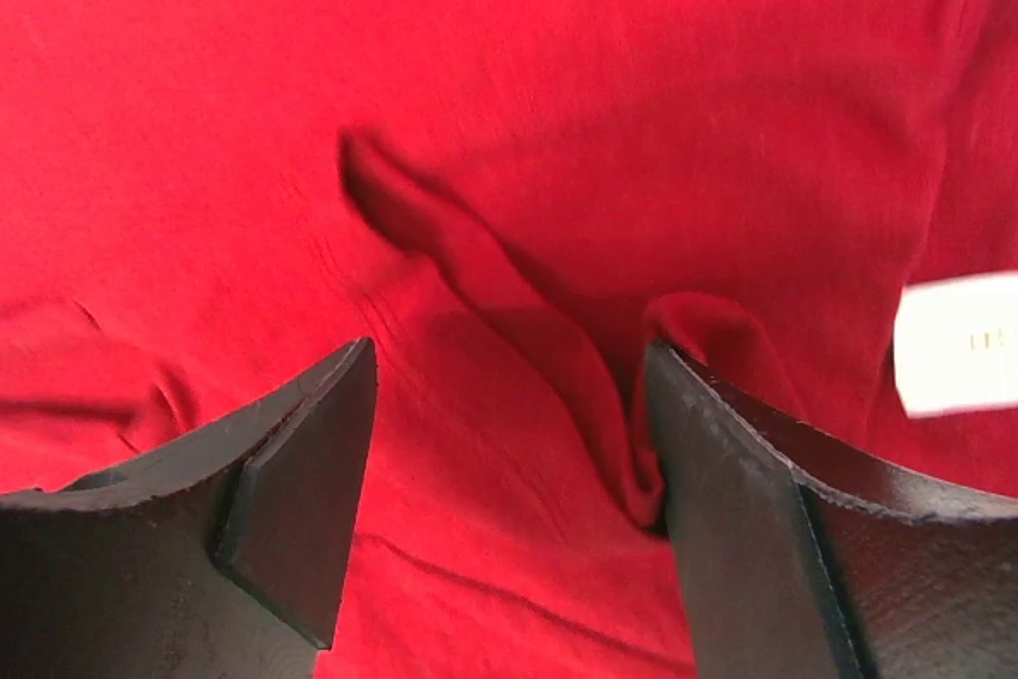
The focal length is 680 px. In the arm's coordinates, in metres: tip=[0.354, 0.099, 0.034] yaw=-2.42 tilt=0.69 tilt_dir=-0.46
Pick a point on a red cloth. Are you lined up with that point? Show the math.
Red cloth: pixel (506, 116)
Going straight down, the gripper lands at: (529, 334)
Offset right in the image ~ -0.005 m
Offset up in the image ~ 0.051 m
Image right, in the arm's axes = (cos(yaw), sin(yaw)) = (cos(-2.42), sin(-2.42)) = (-0.751, -0.661)
Image up, in the arm's axes = (-sin(yaw), cos(yaw)) = (0.661, -0.751)
Move = offset right * image right + offset up * image up = -0.005 * (-0.751, -0.661) + 0.051 * (0.661, -0.751) = (0.037, -0.035) m
New position = tip + move = (0.354, 0.099) + (0.037, -0.035) = (0.391, 0.064) m
Distance to move = sqrt(0.037**2 + (-0.035)**2) = 0.051 m
Lined up (within 0.02 m)? 0.051 >= 0.02, so no
